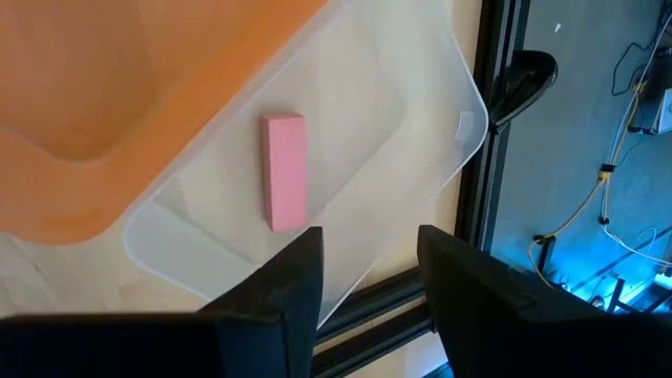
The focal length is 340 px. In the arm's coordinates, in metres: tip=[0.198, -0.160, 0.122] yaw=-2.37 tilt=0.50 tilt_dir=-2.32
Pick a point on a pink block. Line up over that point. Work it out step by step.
Pink block: at (285, 170)
Where the gripper would land: (254, 157)
Error right in the picture ≈ 0.015 m
Error up in the picture ≈ -0.008 m
Picture right, in the arm's axes = (cos(yaw), sin(yaw)) = (cos(-2.37), sin(-2.37)) = (-0.717, -0.697)
Picture up, in the arm's axes = (-sin(yaw), cos(yaw)) = (0.697, -0.717)
Move = error right × picture right + error up × picture up = 0.015 × (-0.717, -0.697) + (-0.008) × (0.697, -0.717) = (-0.016, -0.005) m
New position = tip + move = (0.198, -0.160) + (-0.016, -0.005) = (0.182, -0.165) m
Length of the move = √((-0.016)² + (-0.005)²) = 0.017 m
Already lined up (within 0.02 m)? 0.017 < 0.02, so yes
